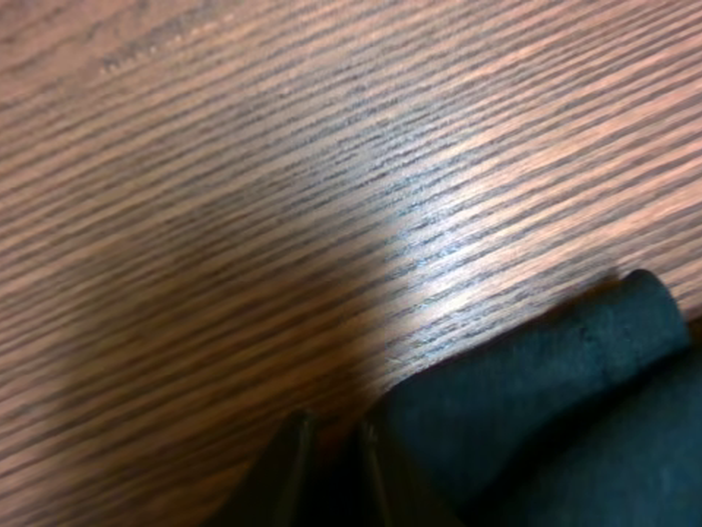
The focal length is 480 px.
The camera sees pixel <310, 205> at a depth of 10 centimetres.
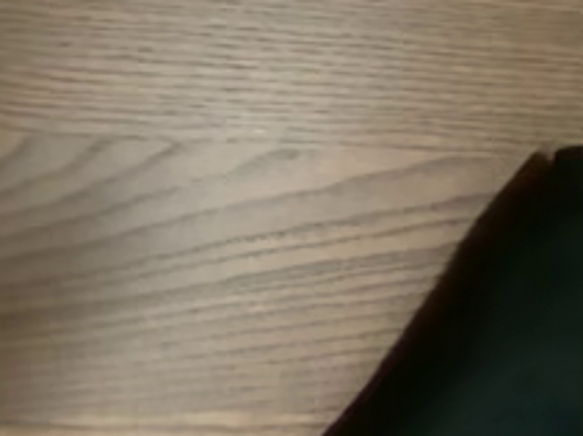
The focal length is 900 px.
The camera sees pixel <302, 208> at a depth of 41 centimetres.
